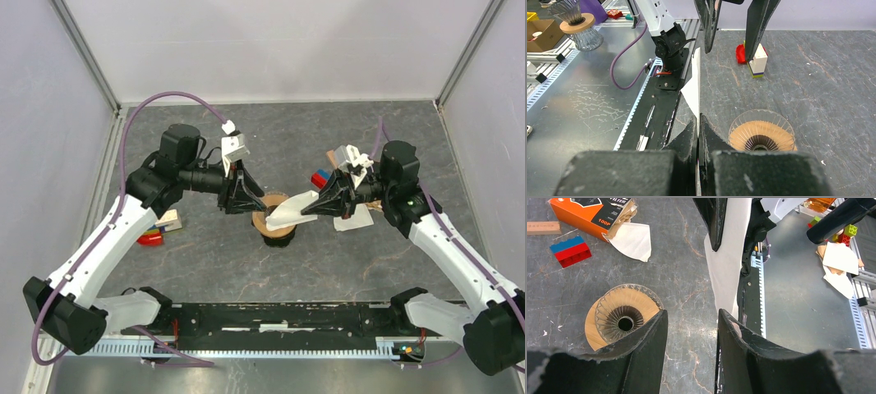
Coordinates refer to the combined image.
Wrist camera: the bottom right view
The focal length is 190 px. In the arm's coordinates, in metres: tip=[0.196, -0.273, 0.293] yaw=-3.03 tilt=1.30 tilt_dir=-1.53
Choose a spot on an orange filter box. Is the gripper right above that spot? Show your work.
Orange filter box: pixel (592, 207)
Spot straight below the gripper: (659, 350)
Offset right in the image ≈ -0.177 m
Offset up in the image ≈ 0.296 m
Image right, in the arm's axes = (cos(yaw), sin(yaw)) = (cos(-3.03), sin(-3.03)) = (-0.994, -0.111)
Image up, in the arm's axes = (-sin(yaw), cos(yaw)) = (0.111, -0.994)
Move = offset right × image right + offset up × image up = -0.177 × (-0.994, -0.111) + 0.296 × (0.111, -0.994) = (0.209, -0.275) m
Target = tip + move = (0.196, -0.273) + (0.209, -0.275) = (0.405, -0.548) m
Length of the move = √(0.209² + (-0.275)²) = 0.345 m
Lined up (within 0.02 m)? 0.345 ≥ 0.02, so no
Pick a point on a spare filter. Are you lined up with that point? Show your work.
Spare filter: pixel (633, 240)
Spot straight below the gripper: (659, 350)
Offset right in the image ≈ -0.085 m
Offset up in the image ≈ 0.260 m
Image right, in the arm's axes = (cos(yaw), sin(yaw)) = (cos(-3.03), sin(-3.03)) = (-0.994, -0.111)
Image up, in the arm's axes = (-sin(yaw), cos(yaw)) = (0.111, -0.994)
Move = offset right × image right + offset up × image up = -0.085 × (-0.994, -0.111) + 0.260 × (0.111, -0.994) = (0.113, -0.249) m
Target = tip + move = (0.196, -0.273) + (0.113, -0.249) = (0.309, -0.522) m
Length of the move = √(0.113² + (-0.249)²) = 0.273 m
Lined up (within 0.02 m)? 0.273 ≥ 0.02, so no
